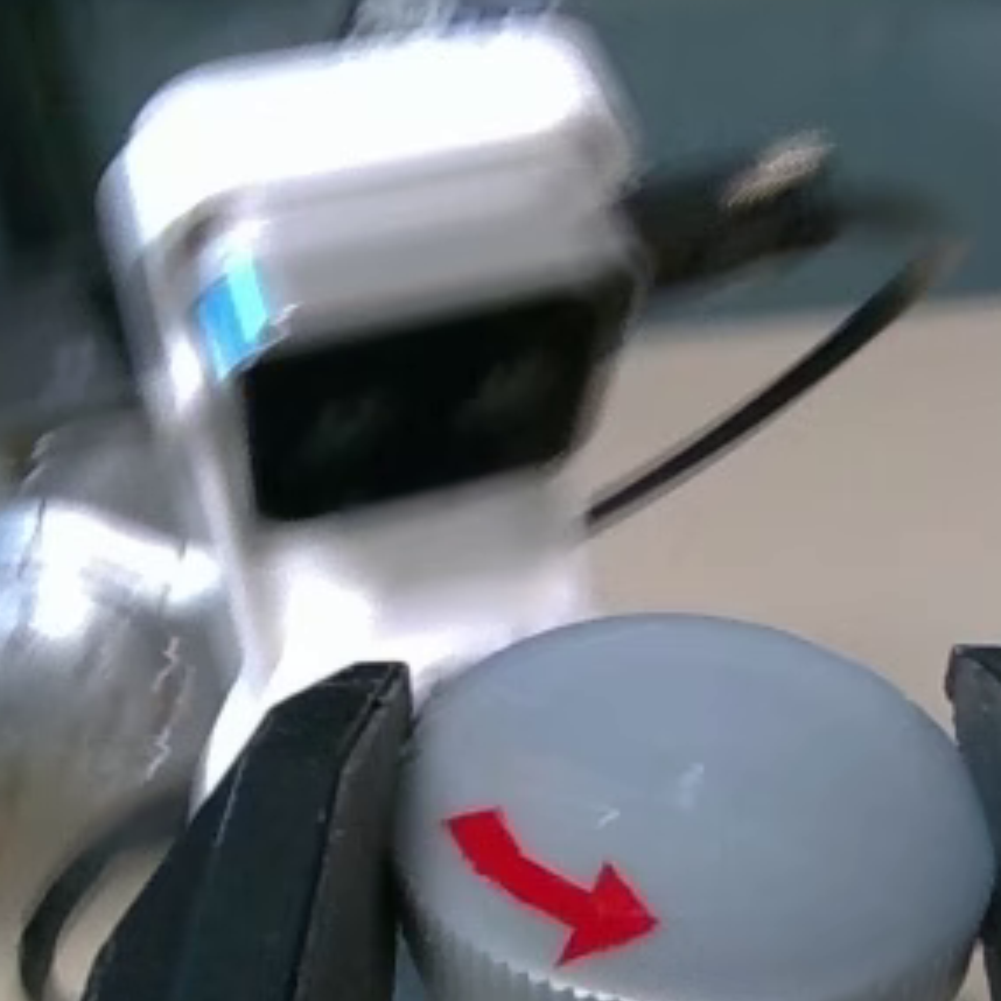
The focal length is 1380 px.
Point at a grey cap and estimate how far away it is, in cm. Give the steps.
Position in the image: (698, 852)
Edges: (401, 836), (991, 877)
Size in the image = sqrt((991 - 401)^2 + (877 - 836)^2) = 591 px
Real size ≈ 4.7 cm
Distance from the camera = focal length * real size / size in the image = 1380 * 4.7 / 591 = 11.0 cm
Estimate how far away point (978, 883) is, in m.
0.109
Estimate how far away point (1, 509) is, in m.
0.270
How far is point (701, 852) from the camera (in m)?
0.110
